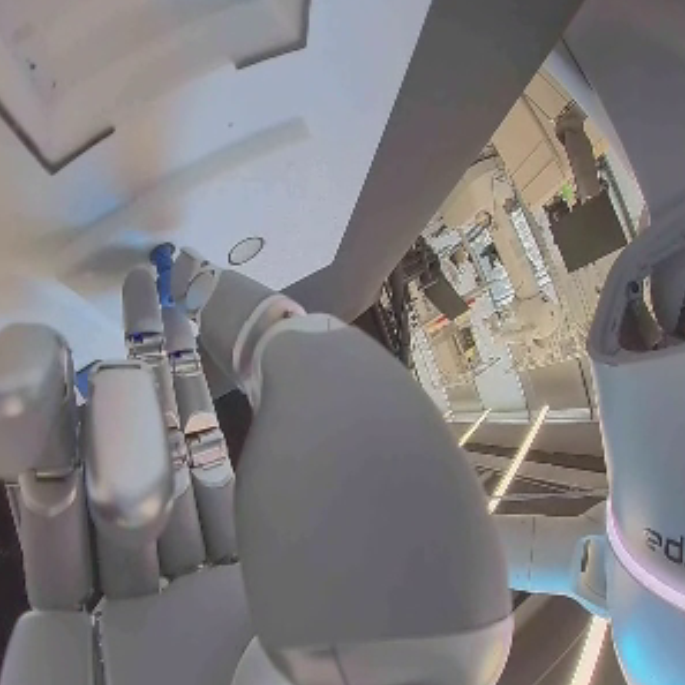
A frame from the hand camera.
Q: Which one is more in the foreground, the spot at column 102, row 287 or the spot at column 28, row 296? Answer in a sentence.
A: Between the spot at column 102, row 287 and the spot at column 28, row 296, the one closer to the camera is the spot at column 28, row 296.
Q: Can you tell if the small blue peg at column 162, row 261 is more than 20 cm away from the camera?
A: No
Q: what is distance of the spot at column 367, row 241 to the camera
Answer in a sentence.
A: The distance between the camera and the spot at column 367, row 241 comes out to 29.5 cm.
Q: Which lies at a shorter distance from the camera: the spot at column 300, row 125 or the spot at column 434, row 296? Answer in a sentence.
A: Of the two, the spot at column 300, row 125 and the spot at column 434, row 296, the one nearest the camera is the spot at column 300, row 125.
